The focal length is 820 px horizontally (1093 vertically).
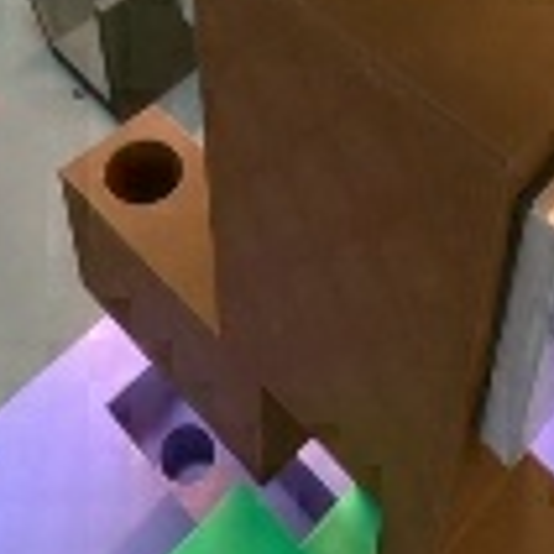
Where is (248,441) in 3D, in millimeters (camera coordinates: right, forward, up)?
(-7, 195, -30)

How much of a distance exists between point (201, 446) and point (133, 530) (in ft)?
0.166

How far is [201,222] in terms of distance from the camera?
0.684 feet

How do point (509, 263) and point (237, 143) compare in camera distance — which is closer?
point (509, 263)

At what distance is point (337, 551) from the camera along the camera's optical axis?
223 millimetres

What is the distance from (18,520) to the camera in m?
0.243

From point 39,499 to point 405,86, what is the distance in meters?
0.175

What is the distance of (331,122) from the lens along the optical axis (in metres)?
0.127

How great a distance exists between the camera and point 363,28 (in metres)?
0.120

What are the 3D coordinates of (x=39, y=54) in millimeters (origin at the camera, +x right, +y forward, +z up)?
(-125, 454, 86)

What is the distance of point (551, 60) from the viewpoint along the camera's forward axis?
0.116m

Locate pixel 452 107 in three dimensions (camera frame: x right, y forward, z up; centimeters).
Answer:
(2.3, 11.0, 1.6)

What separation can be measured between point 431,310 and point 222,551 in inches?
2.91

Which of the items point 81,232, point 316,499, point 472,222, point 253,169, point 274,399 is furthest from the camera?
point 316,499

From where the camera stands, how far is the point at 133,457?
25.4cm

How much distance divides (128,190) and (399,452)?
0.369ft

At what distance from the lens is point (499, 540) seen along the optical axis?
15.6 cm

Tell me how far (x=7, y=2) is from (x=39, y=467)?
287 millimetres

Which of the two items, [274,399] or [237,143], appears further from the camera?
[274,399]

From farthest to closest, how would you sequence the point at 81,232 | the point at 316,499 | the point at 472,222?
the point at 316,499 > the point at 81,232 > the point at 472,222

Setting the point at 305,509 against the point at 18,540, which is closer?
the point at 18,540

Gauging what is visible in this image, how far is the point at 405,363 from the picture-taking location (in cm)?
13.5
